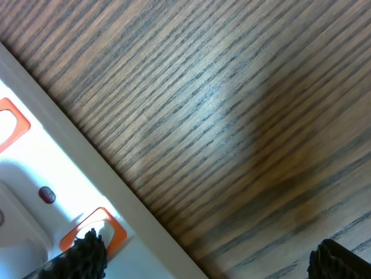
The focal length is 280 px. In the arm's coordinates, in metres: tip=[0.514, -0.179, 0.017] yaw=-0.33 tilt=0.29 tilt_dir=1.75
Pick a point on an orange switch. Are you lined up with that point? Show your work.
Orange switch: at (117, 233)
Going straight down, the gripper lands at: (224, 222)
Gap right in the picture: about -0.038 m
Gap up in the picture: about 0.001 m
Picture right, in the arm's axes = (cos(yaw), sin(yaw)) = (cos(-0.33), sin(-0.33)) = (0.946, -0.324)
Picture up, in the arm's axes = (-sin(yaw), cos(yaw)) = (0.324, 0.946)
Move = gap right * picture right + gap up * picture up = -0.038 * (0.946, -0.324) + 0.001 * (0.324, 0.946) = (-0.036, 0.013) m
Target = tip + move = (0.514, -0.179) + (-0.036, 0.013) = (0.478, -0.166) m
Distance to move = sqrt((-0.036)^2 + 0.013^2) = 0.038 m
Lined up (within 0.02 m)? 0.038 >= 0.02, so no
